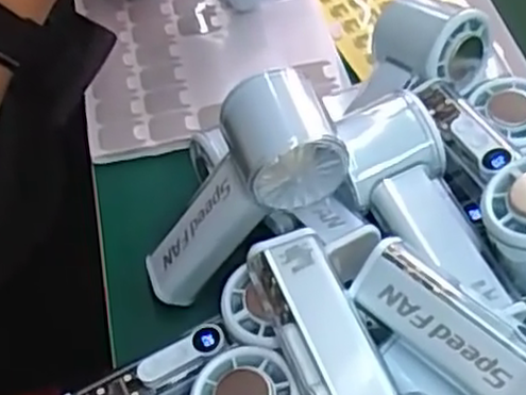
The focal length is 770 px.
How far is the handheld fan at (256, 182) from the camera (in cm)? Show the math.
Opposite edges: (146, 268), (333, 124)
True size ~ 13.5 cm
Size in pixels = sqrt((333 - 146)**2 + (268 - 124)**2) = 236 px
Distance = focal length * true size / size in pixels = 770 * 13.5 / 236 = 44.0 cm
